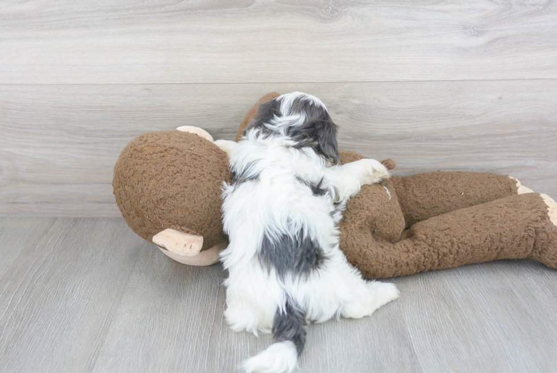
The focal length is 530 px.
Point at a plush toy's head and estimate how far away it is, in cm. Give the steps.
Position in the image: (171, 185)
Edge pixels: (120, 154), (220, 216)
Size in pixels = √((220 - 120)² + (216 - 154)²) = 118 px
True size ≈ 14.0 cm
Depth = focal length · true size / size in pixels = 530 · 14.0 / 118 = 62.9 cm
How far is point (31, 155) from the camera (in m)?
0.81
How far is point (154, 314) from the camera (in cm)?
64.8
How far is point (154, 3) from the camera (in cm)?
70.8
